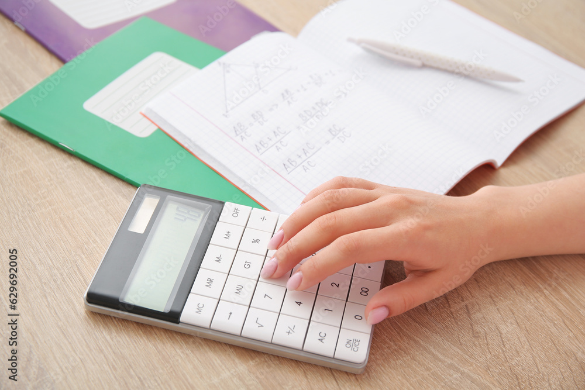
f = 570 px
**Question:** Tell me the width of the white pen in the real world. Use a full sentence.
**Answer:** Measured across, the white pen comes to 1.0 cm.

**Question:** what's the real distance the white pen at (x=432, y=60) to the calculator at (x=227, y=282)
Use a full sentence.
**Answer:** The estimated distance from the calculator at (x=227, y=282) to the white pen at (x=432, y=60) is 23.2 cm.

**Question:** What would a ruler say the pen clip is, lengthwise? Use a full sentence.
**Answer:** Measured along its longest side, the pen clip is about 5.0 cm.

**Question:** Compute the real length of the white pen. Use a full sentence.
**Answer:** At full length, the white pen measures close to 13.1 cm.

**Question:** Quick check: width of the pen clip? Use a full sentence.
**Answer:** The pen clip measures 0.4 cm across.

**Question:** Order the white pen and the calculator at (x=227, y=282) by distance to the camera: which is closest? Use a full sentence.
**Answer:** Between the white pen and the calculator at (x=227, y=282), the one that comes first in depth is the calculator.

